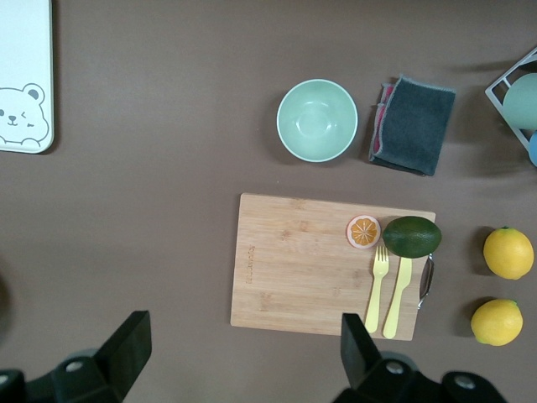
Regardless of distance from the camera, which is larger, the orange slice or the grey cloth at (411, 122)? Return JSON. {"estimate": "grey cloth"}
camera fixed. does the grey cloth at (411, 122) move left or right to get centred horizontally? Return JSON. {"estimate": "left"}
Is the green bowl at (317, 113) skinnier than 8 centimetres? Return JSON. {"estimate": false}
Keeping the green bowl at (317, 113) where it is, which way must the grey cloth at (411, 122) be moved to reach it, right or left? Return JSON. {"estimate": "left"}
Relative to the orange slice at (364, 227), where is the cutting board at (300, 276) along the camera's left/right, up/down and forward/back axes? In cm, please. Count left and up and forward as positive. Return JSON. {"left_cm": 10.4, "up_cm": -8.7, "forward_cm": 2.0}
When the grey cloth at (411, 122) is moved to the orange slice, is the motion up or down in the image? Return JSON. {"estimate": "down"}
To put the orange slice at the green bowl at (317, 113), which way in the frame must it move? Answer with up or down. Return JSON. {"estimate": "up"}
